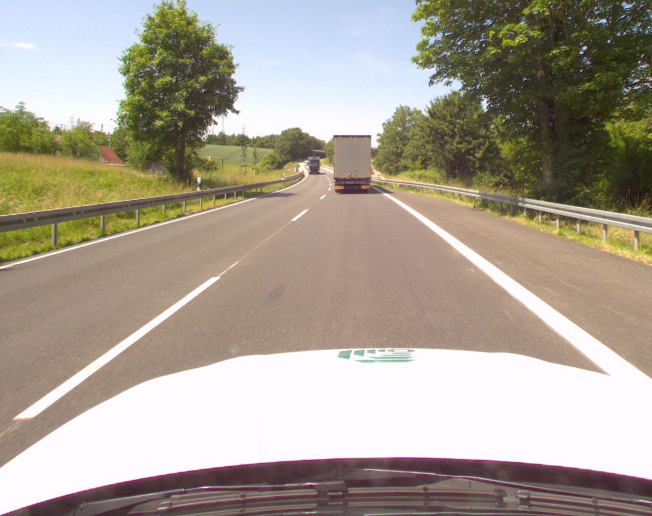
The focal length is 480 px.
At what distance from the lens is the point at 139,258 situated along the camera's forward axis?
28.3 ft

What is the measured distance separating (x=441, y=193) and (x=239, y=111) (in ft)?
49.5

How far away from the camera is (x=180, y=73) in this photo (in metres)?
29.7

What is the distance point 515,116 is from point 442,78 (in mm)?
3478

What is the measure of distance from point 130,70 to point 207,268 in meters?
23.7

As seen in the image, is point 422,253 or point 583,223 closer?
point 422,253

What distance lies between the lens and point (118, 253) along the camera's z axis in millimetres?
9156

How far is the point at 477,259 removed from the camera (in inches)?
303

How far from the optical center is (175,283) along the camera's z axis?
668 centimetres

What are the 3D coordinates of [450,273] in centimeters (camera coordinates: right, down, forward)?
(177, 21, 675)

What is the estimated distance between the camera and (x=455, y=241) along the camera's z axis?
955 cm

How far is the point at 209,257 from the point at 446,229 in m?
5.73

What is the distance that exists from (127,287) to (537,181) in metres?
15.5

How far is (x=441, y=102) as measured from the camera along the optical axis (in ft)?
116

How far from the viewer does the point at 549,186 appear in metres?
16.4

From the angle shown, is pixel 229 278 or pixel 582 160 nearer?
pixel 229 278

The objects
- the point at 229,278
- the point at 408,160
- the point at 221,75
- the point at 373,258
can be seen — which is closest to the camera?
the point at 229,278

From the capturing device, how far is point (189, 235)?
11454 mm

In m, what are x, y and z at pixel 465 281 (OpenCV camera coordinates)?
(1.82, 0.30, 6.19)

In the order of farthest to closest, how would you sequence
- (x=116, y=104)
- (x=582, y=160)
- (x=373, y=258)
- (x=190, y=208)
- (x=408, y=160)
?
(x=408, y=160), (x=116, y=104), (x=190, y=208), (x=582, y=160), (x=373, y=258)

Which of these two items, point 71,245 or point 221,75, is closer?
point 71,245

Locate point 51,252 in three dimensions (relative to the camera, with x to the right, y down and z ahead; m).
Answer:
(-5.10, -0.17, 9.56)

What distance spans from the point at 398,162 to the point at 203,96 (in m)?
49.4
